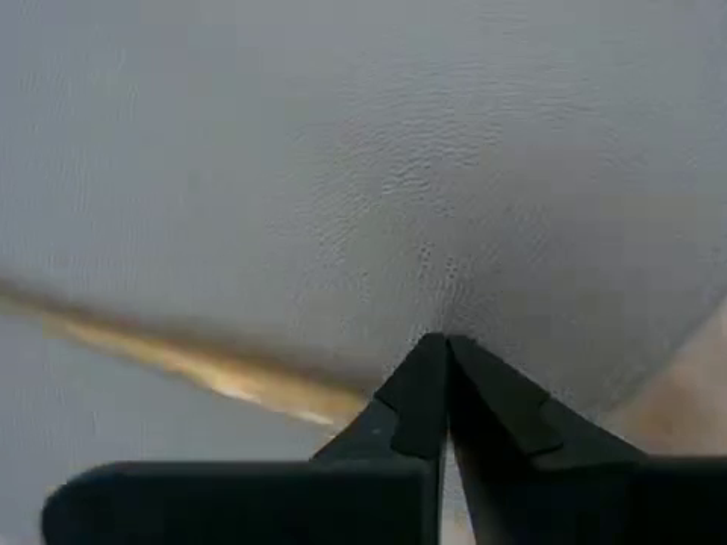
Q1. Who is nearer to the camera, pixel <532, 177> or pixel <259, 433>?
1. pixel <532, 177> 2. pixel <259, 433>
A1. 1

Q2. Estimate the distance that separates pixel <358, 126> and pixel <117, 436>.
1. 3 inches 2. 12 inches 3. 7 inches 4. 4 inches
A2. 4

Q3. I'm trying to tell which is farther from the camera, pixel <358, 126> or pixel <53, 467>.
1. pixel <358, 126> 2. pixel <53, 467>
A3. 2

Q4. Okay, how far behind pixel <426, 321> does pixel <117, 436> sit?
1. 2 inches 2. 1 inch
A4. 2

Q5. Tell me the distance between pixel <532, 177> and pixel <538, 285>. In inches, please. Round it.
A5. 1 inch

Q6. So how far away from us is pixel <538, 285> in this picture?
1. 7 inches 2. 4 inches
A6. 2

